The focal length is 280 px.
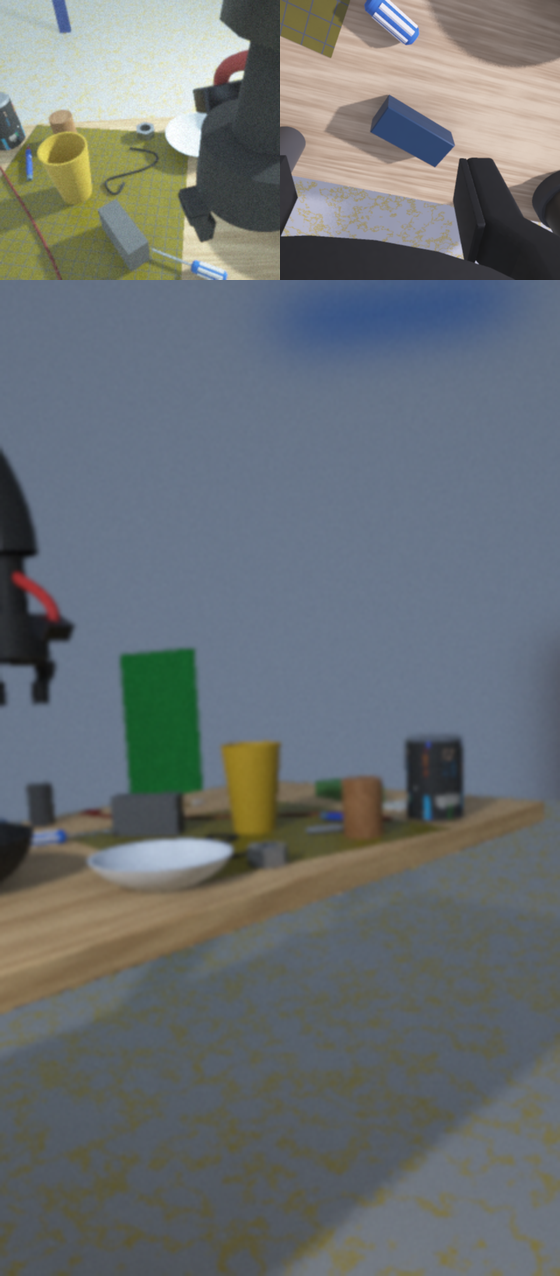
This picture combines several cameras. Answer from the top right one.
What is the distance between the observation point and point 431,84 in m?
0.266

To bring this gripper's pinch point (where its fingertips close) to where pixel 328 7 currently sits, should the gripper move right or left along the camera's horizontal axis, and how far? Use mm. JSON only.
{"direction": "left", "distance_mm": 59}

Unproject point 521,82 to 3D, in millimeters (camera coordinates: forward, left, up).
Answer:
(271, -96, 55)

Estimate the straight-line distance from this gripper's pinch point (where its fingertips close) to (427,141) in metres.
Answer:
0.171

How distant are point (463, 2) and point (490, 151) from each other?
15.5 cm

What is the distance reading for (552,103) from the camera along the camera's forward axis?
285 millimetres

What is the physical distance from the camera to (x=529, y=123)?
29.5 cm

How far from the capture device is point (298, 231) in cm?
139.4

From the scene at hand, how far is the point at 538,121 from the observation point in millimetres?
295

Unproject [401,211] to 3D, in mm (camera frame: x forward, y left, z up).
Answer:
(1354, 93, -348)

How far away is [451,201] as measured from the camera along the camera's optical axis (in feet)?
1.144

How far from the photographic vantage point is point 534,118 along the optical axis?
0.961 ft

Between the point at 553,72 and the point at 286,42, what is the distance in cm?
24.3

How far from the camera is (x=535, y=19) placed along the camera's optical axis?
24.1 cm

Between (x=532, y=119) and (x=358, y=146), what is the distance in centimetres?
18.4

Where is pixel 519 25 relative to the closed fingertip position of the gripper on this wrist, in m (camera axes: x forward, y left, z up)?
(0.145, -0.101, 0.111)

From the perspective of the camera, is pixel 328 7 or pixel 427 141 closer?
pixel 328 7

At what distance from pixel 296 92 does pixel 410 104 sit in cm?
11.0

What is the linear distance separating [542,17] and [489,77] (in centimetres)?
6.4

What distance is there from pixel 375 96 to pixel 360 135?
4.7 cm

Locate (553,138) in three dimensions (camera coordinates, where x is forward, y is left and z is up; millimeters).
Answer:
(307, -143, 2)

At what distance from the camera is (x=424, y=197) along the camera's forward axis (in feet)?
1.128
